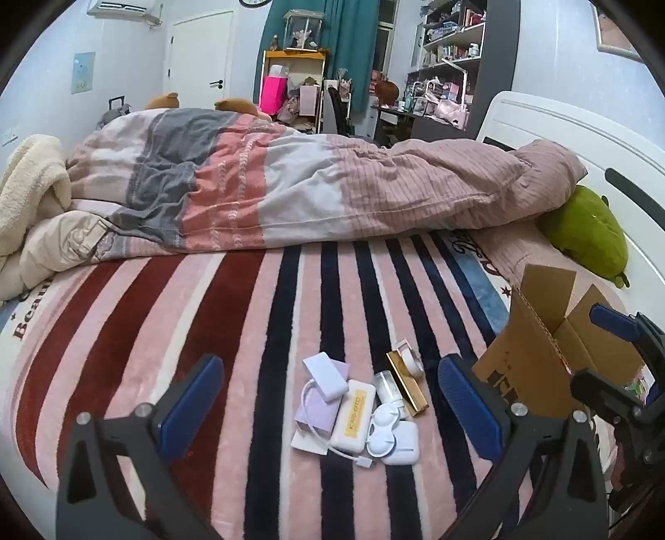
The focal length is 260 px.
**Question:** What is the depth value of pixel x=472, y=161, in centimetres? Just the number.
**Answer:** 44.6

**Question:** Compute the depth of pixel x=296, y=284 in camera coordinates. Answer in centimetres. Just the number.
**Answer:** 40.1

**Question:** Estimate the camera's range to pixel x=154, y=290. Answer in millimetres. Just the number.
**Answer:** 335

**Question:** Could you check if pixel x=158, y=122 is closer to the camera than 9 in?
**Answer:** no

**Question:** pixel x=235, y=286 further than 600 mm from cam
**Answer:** no

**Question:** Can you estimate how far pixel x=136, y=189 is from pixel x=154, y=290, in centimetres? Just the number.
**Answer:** 25.3

